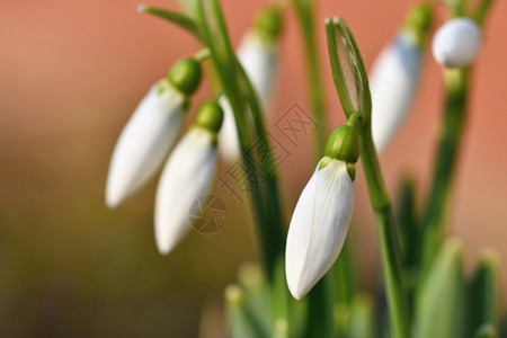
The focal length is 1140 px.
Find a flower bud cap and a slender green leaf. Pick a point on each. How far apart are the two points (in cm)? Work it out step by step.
Flower bud cap: at (344, 144), depth ≈ 16.2 cm
Slender green leaf: at (348, 69), depth ≈ 16.2 cm
Difference in the image plane ≈ 1.1 cm
Depth difference = 16.2 - 16.2 = 0.0 cm
Distance = sqrt(difference in the image plane^2 + depth difference^2) = sqrt(1.1^2 + 0.0^2) = 1.1 cm
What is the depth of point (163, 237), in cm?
18.8
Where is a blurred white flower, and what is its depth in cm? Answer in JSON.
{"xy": [257, 73], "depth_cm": 22.6}
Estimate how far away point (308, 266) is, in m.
0.160
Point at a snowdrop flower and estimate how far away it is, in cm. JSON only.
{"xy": [323, 213], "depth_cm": 16.0}
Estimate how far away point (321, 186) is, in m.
0.161
